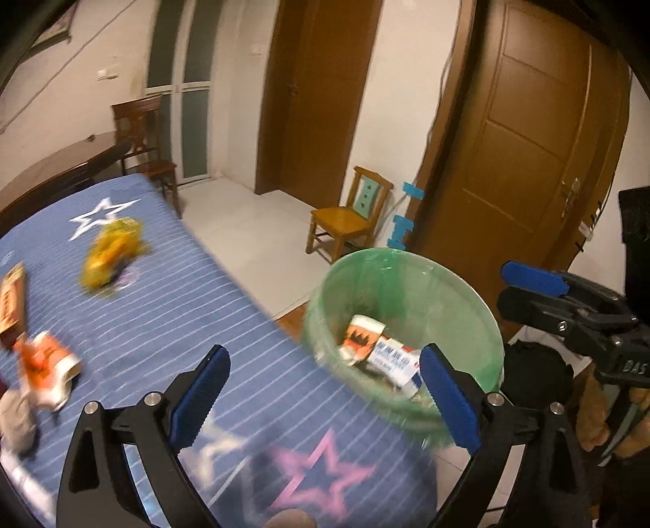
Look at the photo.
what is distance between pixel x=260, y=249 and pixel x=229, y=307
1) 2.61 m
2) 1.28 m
2)
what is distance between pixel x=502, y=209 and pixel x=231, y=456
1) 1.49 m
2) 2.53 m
1)
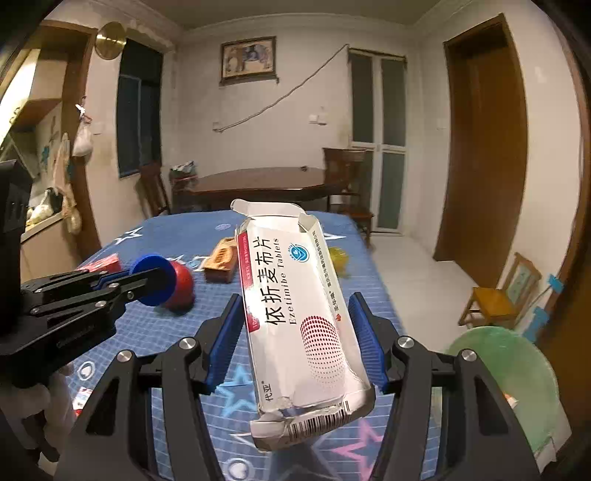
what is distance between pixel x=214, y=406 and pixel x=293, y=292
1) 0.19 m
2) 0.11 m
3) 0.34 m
1)
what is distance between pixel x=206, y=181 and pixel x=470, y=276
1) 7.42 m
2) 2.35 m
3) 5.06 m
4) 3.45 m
2)
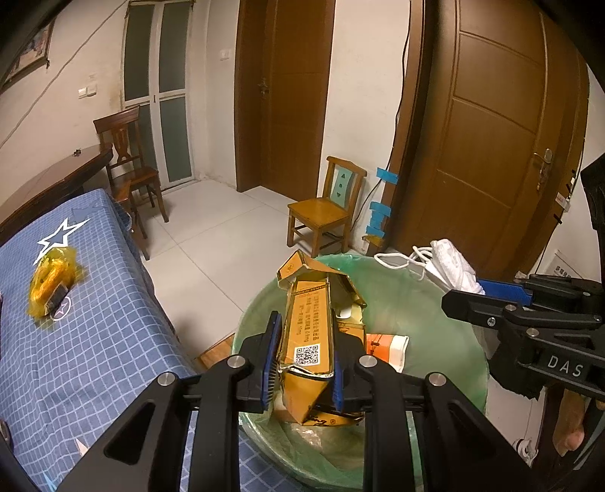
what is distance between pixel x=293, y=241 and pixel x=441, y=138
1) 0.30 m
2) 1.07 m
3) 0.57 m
2)
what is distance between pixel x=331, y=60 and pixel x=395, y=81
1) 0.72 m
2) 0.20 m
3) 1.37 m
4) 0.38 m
4)
